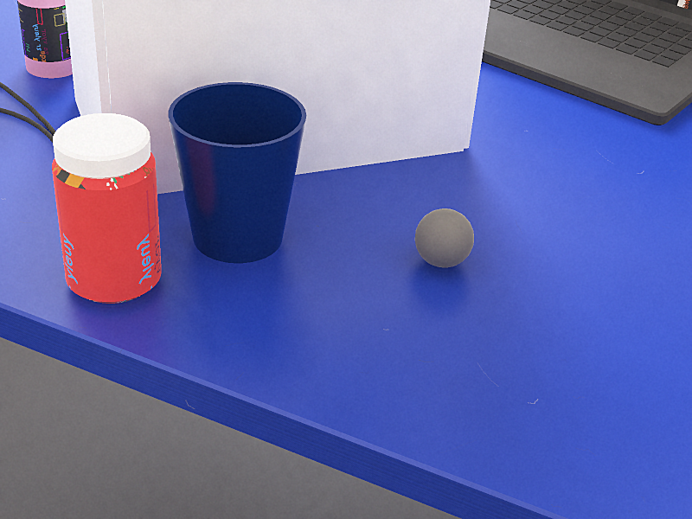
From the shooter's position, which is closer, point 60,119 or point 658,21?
point 60,119

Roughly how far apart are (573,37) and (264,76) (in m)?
0.400

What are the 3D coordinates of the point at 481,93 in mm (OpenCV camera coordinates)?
(121, -148, 921)

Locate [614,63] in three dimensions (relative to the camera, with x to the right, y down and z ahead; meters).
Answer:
(0.250, -0.182, 0.962)

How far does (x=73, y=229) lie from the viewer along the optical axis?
2.019 feet

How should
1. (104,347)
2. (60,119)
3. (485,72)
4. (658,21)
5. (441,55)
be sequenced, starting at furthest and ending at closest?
(658,21)
(485,72)
(60,119)
(441,55)
(104,347)

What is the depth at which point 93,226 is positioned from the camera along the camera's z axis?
609 mm

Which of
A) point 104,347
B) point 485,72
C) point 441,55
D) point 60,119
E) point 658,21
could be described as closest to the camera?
point 104,347

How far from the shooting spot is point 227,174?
0.640 metres

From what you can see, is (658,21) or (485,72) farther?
(658,21)

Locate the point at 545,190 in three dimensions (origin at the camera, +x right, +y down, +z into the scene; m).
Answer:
(0.153, -0.053, 0.793)

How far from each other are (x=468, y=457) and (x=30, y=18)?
0.545 m

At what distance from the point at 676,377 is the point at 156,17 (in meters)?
0.401

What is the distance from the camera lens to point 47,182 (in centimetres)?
76.0

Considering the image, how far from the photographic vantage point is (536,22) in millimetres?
1029

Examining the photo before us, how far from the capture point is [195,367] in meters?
0.607

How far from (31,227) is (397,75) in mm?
286

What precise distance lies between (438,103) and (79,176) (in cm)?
31.3

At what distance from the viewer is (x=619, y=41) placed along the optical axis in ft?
3.290

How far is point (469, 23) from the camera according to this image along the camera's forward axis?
0.768 meters

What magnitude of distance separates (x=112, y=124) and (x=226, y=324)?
0.456 ft

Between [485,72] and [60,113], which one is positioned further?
[485,72]

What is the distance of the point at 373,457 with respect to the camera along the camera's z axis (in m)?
0.567
